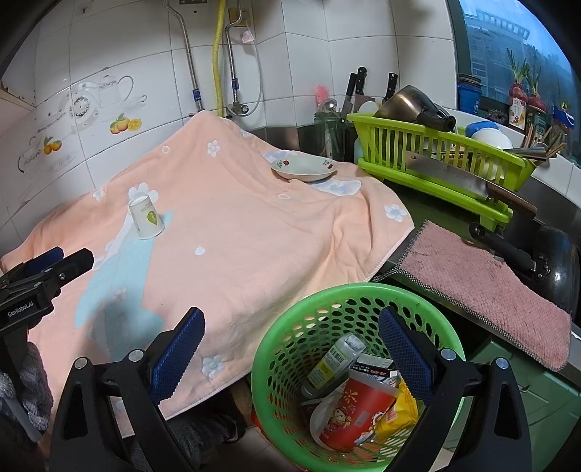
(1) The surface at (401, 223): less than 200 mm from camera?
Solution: No.
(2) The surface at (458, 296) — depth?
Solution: 241 mm.
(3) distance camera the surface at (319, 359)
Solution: 393 mm.
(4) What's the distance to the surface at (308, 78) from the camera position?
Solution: 616 mm.
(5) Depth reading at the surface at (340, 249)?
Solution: 359 mm.
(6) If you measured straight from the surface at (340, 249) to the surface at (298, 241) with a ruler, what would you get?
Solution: 69 mm.
